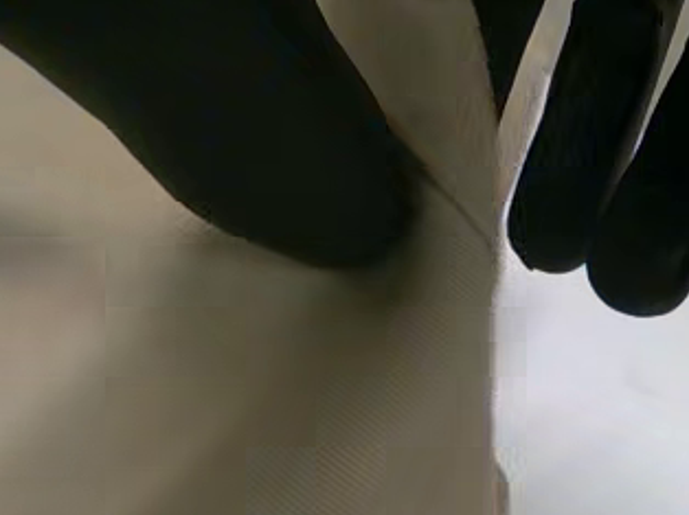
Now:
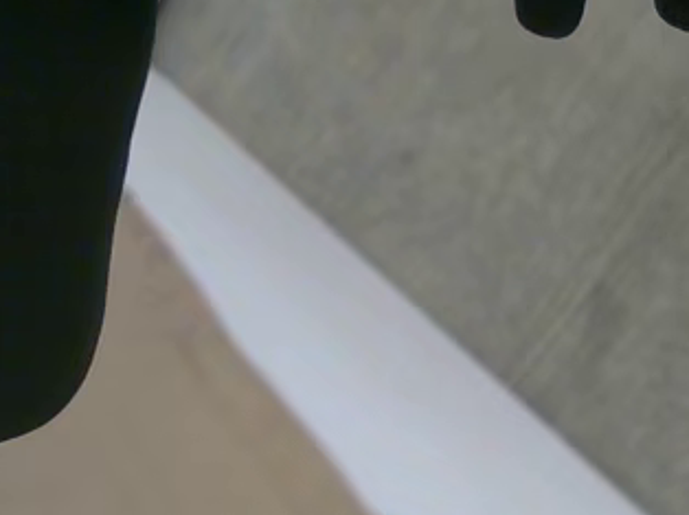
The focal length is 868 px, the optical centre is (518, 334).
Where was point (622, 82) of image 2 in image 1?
out of view
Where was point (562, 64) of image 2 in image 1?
out of view
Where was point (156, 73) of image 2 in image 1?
out of view
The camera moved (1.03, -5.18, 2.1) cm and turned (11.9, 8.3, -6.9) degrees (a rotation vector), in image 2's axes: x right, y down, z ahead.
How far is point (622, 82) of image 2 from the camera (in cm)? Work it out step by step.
Match in image 1: out of view, so can't triangulate
Depth: about 69.8 cm
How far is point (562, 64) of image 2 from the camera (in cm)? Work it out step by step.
Match in image 1: out of view, so can't triangulate
Depth: about 72.0 cm
